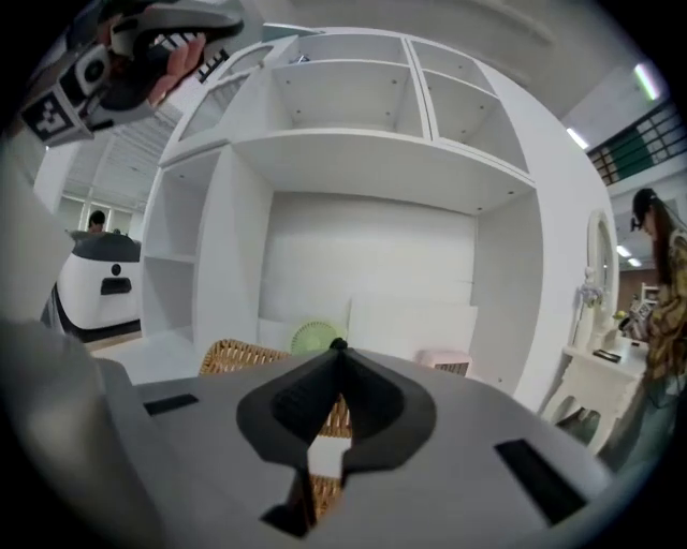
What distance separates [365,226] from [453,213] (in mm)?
303

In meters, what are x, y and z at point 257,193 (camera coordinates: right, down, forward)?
(-0.237, -0.214, 0.385)

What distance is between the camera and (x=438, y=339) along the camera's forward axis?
0.417m

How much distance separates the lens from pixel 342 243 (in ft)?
1.606

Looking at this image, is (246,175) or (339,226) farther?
(339,226)

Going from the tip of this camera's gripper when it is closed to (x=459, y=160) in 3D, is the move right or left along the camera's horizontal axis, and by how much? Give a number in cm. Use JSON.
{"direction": "right", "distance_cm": 23.1}

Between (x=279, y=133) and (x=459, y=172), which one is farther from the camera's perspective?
(x=459, y=172)

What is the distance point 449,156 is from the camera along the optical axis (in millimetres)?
236

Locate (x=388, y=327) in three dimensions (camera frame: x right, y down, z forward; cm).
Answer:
(12.1, 15.5, 43.0)

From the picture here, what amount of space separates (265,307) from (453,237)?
656 millimetres

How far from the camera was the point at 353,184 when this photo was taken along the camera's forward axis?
411 millimetres

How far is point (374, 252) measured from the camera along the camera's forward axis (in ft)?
1.582

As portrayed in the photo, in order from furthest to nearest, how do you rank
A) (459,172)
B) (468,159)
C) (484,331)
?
(484,331)
(459,172)
(468,159)

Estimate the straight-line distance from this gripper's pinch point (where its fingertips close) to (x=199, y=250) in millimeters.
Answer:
311

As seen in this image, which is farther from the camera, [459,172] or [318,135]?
[459,172]

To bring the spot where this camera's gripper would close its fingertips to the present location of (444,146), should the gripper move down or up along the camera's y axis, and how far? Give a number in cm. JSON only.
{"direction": "up", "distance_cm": 28.3}

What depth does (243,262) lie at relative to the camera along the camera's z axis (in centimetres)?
37.4

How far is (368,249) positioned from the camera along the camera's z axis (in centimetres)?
48.4

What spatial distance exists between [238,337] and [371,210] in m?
0.530

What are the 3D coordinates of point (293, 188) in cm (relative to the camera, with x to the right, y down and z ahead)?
(-15.6, -25.9, 45.5)

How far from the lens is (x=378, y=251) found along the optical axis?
481mm

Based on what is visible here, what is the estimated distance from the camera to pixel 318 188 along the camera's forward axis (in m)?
0.446

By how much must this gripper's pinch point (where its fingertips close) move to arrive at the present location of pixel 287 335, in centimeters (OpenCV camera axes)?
(-16.4, 13.6, 34.6)

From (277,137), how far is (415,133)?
27.8 centimetres

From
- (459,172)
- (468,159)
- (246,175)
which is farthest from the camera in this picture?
(246,175)

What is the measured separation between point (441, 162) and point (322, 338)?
1.498 ft

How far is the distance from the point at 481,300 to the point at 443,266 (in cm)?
15.9
